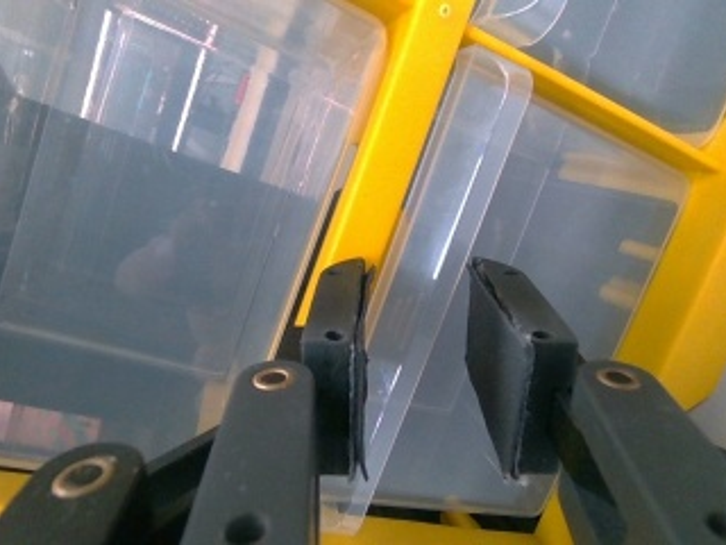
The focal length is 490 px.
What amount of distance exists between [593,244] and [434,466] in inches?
2.66

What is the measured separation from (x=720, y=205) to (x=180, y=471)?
14.2 cm

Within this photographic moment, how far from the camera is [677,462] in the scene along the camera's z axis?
0.053m

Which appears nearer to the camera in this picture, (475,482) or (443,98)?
(443,98)

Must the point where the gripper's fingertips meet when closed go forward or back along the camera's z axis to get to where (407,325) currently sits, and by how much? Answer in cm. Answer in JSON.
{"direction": "back", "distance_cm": 1.9}

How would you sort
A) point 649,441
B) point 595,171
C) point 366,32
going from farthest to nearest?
point 595,171
point 366,32
point 649,441

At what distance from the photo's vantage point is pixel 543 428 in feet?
0.242

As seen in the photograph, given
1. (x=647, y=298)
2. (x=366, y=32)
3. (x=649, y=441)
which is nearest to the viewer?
(x=649, y=441)

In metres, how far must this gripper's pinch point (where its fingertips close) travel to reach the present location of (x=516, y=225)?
0.030

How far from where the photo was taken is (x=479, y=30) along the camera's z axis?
0.103 m

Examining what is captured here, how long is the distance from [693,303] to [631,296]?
0.58 inches

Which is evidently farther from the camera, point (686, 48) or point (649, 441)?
point (686, 48)

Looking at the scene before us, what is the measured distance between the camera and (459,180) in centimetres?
10.2

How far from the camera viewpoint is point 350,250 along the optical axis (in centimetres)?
9.8

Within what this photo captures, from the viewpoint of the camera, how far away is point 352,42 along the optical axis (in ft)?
0.299

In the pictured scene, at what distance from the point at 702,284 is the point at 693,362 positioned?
22 mm

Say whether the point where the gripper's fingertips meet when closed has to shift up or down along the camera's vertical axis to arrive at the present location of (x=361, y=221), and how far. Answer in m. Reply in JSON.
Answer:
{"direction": "up", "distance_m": 0.018}

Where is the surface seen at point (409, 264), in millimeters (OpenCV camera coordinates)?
(9, -2, 97)

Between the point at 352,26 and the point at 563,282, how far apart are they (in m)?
0.078

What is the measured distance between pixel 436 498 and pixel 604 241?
3.03 inches

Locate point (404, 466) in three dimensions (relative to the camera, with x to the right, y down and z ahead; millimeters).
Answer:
(10, 47, 118)

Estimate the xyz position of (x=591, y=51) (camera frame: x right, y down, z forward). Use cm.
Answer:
(4.7, -4.6, 10.1)

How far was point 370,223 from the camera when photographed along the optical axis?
10.4 centimetres

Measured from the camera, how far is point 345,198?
0.341 feet

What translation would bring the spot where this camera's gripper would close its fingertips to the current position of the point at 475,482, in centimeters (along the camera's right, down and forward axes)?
(1.8, 4.7, 1.4)

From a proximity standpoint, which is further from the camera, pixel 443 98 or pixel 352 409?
pixel 443 98

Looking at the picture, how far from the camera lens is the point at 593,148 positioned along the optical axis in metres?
0.108
